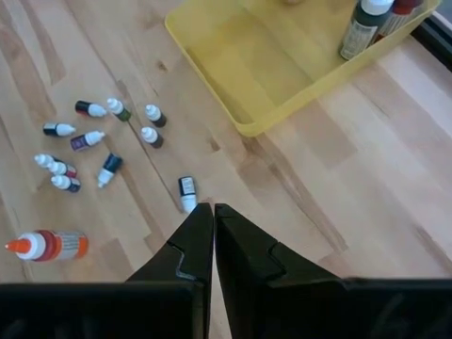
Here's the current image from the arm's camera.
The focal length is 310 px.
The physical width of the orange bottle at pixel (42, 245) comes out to 31 millimeters.
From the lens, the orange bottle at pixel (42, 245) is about 325 millimeters away.
